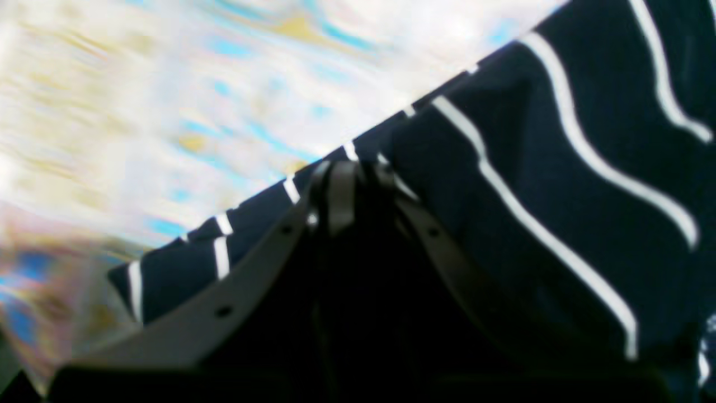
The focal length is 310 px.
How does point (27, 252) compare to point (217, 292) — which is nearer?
point (217, 292)

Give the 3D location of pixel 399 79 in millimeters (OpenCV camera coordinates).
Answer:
(16, -50, 125)

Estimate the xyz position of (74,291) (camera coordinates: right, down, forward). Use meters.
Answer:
(-0.134, 0.042, 0.142)

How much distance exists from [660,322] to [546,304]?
48 millimetres

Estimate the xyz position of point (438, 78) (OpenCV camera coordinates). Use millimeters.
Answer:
(32, -49, 121)

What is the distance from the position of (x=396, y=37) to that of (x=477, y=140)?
5.2 centimetres

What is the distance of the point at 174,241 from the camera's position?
0.13 m

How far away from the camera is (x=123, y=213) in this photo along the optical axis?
13.5cm

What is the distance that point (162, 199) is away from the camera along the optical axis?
0.13m

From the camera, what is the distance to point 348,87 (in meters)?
0.12

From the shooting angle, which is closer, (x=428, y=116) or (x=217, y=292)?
(x=217, y=292)

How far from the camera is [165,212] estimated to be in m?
0.14

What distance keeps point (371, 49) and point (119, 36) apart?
101mm

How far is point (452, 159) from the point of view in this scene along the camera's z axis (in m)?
0.12

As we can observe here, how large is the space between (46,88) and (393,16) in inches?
5.74

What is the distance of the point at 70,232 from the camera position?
0.14 metres

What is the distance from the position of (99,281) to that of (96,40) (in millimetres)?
105

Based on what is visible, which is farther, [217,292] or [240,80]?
[240,80]

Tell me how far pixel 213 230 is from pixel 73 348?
98mm

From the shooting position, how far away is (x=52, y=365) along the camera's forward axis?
0.478ft

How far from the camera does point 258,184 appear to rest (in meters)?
0.13
